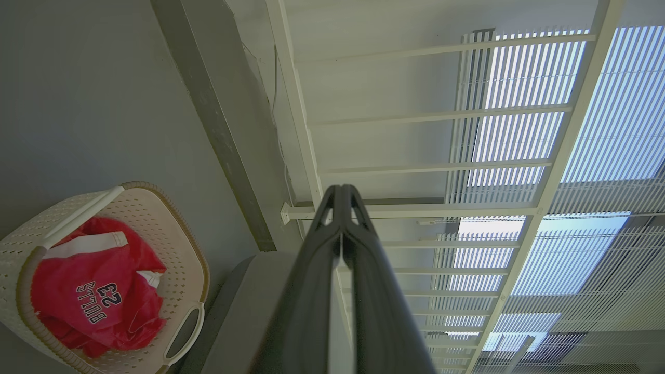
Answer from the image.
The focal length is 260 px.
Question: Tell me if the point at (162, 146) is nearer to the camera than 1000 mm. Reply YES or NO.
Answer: YES

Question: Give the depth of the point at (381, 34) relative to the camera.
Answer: 833 mm

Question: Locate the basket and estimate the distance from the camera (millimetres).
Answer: (178, 244), 479 mm

